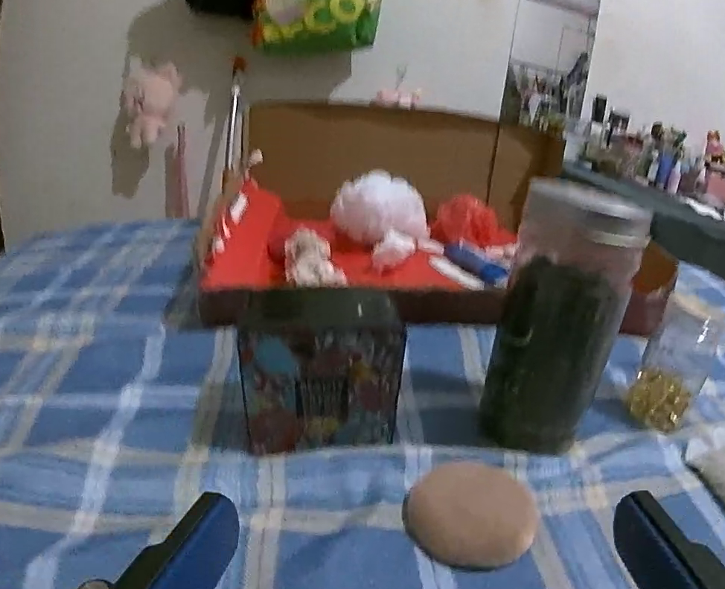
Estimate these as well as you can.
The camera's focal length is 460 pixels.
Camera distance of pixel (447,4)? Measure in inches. About 46.9 inches.
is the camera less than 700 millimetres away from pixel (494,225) Yes.
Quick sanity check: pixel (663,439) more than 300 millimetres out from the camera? No.
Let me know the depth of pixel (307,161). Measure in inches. About 19.4 inches.
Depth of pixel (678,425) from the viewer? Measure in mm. About 223 millimetres.
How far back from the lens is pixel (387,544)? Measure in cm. About 15.6 centimetres.
